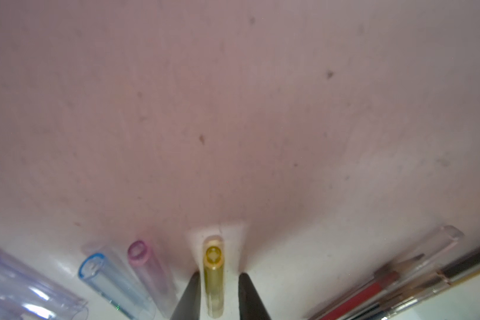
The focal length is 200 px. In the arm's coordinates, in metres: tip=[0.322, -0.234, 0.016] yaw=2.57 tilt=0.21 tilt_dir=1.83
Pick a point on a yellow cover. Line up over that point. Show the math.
Yellow cover: at (213, 297)
Spot straight below the gripper: (219, 285)
Offset right in the image ≈ -0.004 m
Offset up in the image ≈ -0.004 m
Image right, in the arm's axes = (cos(yaw), sin(yaw)) = (cos(2.57), sin(2.57)) = (-0.841, 0.541)
Image up, in the arm's axes = (-sin(yaw), cos(yaw)) = (-0.541, -0.841)
Move = offset right × image right + offset up × image up = -0.004 × (-0.841, 0.541) + (-0.004) × (-0.541, -0.841) = (0.006, 0.001) m
Goal = tip + move = (0.322, -0.234) + (0.006, 0.001) = (0.328, -0.233) m
Length of the move = √(0.006² + 0.001²) = 0.006 m
Lined up before moving (within 0.02 m)? 0.006 < 0.02, so yes
